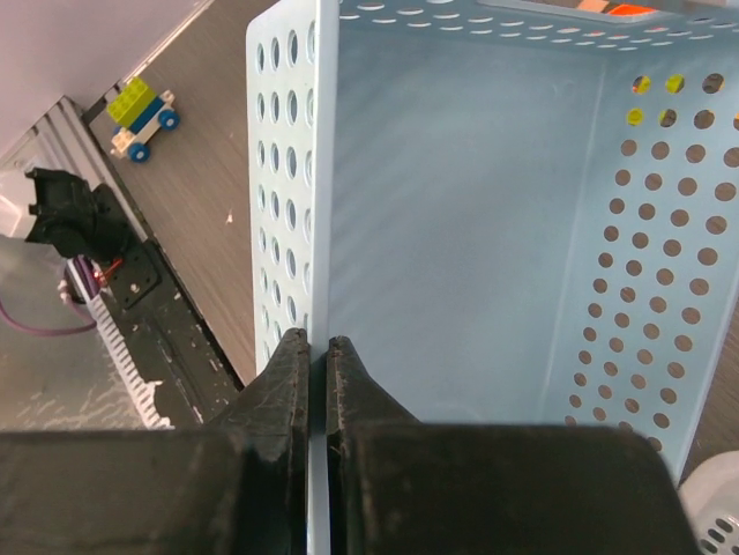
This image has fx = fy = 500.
Between the point at (x=412, y=316) and the point at (x=582, y=282), which is at greater depth?
1) the point at (x=582, y=282)
2) the point at (x=412, y=316)
Answer: 1
What's the depth to the point at (x=6, y=117)?
1) 1525 millimeters
2) 744 millimeters
Answer: 2
Okay, the point at (x=547, y=125) versus the point at (x=15, y=361): which one's closer to the camera?
1) the point at (x=15, y=361)
2) the point at (x=547, y=125)
Answer: 2
How far do you reckon the point at (x=549, y=167) is from the point at (x=6, y=117)?
1) 846 millimeters
2) 1549 millimeters
3) 2836 millimeters
4) 462 millimeters
Answer: 1
Is it more than 100 millimeters from the camera to the point at (x=549, y=167)?
1) No
2) Yes
Answer: 2
In this photo, does the point at (x=170, y=528) lie less than 60 millimeters from the point the shot was taken from?
1) Yes
2) No
Answer: 1
